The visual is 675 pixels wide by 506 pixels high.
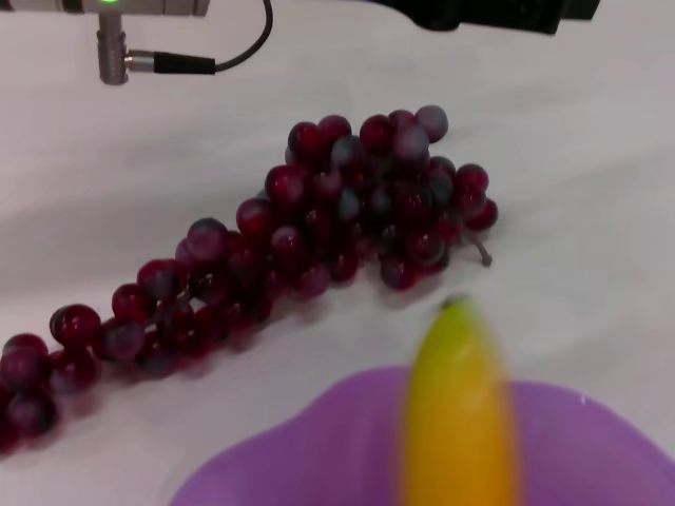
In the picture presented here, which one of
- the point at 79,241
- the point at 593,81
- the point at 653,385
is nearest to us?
the point at 653,385

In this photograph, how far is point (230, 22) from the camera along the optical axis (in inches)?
22.46

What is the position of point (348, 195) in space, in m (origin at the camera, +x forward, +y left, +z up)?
(0.377, -0.002, 0.035)

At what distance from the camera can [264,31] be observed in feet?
1.835

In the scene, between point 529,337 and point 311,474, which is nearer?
point 311,474

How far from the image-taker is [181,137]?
473mm

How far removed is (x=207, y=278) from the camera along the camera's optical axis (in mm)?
349

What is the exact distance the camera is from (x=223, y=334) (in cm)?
35.7

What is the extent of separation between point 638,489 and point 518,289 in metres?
0.132

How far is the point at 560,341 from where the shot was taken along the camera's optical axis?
364 mm

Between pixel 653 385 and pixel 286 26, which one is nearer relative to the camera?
pixel 653 385

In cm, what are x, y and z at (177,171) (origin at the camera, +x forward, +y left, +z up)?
(45.1, 11.8, 5.9)

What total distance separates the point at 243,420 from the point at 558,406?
16.0 centimetres

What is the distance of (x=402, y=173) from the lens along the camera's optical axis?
38.8 centimetres

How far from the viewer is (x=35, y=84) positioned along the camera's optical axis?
19.84 inches

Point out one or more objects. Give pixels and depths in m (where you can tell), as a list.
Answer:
- banana [456,423]
- grapes [317,233]: 0.372 m
- plate [286,464]: 0.307 m

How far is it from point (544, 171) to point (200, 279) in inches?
10.03

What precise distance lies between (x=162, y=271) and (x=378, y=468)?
0.151 metres
